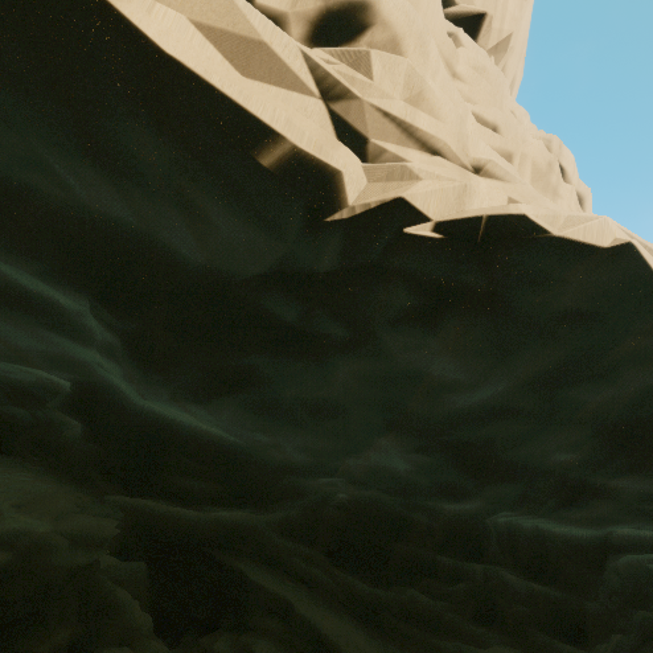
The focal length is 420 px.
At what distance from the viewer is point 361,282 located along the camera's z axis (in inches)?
192

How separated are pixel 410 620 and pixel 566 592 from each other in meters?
4.58

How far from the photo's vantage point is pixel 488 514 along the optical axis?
864 cm

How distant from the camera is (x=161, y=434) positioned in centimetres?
854

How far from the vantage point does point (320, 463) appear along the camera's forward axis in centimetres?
881

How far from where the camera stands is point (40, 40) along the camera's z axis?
3058 mm

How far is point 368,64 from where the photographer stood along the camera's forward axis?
4.95 meters

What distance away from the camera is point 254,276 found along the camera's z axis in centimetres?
513

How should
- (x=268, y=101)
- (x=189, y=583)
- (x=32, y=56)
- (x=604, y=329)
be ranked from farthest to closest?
(x=189, y=583) > (x=604, y=329) > (x=268, y=101) > (x=32, y=56)

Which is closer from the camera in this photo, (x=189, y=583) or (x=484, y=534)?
(x=484, y=534)

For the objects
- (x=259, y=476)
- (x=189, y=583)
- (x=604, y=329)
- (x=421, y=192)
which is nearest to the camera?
(x=421, y=192)

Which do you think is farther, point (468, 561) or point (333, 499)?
point (333, 499)

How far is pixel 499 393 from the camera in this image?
20.5 ft

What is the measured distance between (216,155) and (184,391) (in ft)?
11.6

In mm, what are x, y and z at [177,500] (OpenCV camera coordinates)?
(-3390, 3921, 9454)

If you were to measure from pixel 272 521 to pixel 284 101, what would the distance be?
10.6m

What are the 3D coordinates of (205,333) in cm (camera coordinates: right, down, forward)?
(-157, 9, 534)

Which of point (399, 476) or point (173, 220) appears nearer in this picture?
point (173, 220)

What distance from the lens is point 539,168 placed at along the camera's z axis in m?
9.03

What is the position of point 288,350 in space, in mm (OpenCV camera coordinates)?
(-504, 308, 5458)

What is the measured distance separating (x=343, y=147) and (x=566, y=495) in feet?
24.0

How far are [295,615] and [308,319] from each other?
963cm

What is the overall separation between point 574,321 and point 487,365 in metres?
1.11
